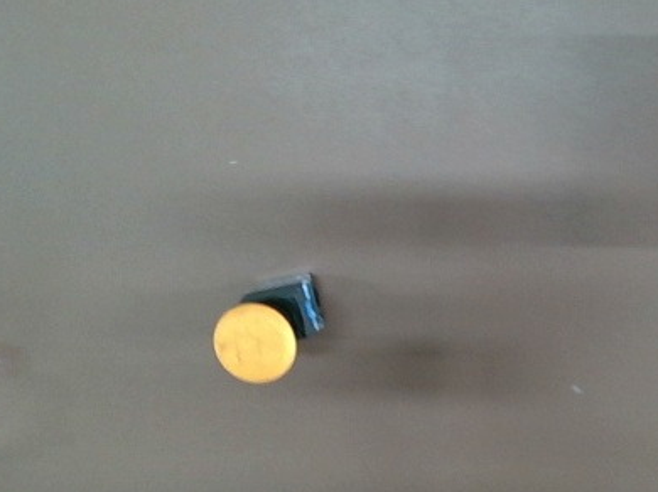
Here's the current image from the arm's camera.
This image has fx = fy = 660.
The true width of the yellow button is 3.8 centimeters.
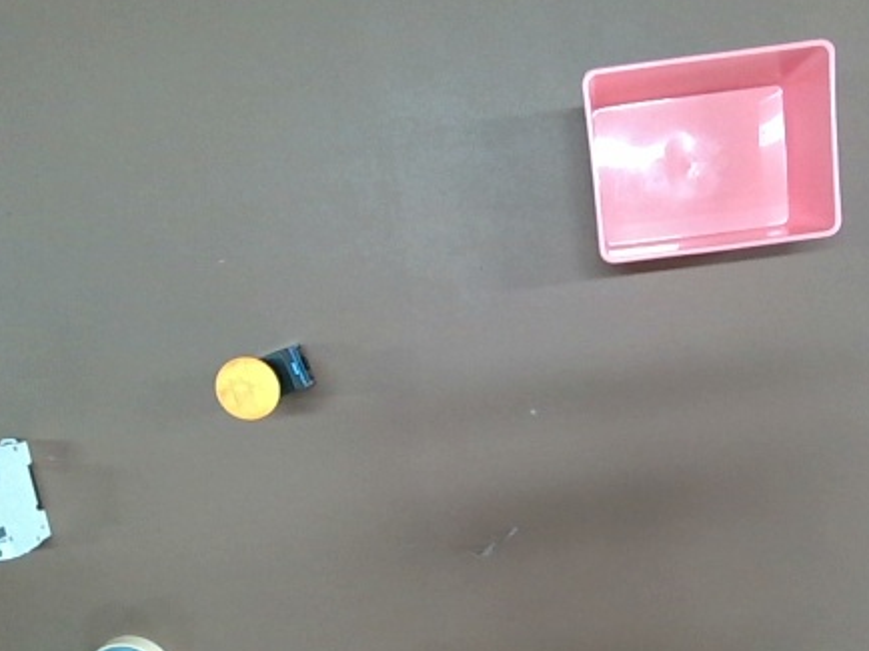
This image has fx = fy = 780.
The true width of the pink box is 15.1 centimeters.
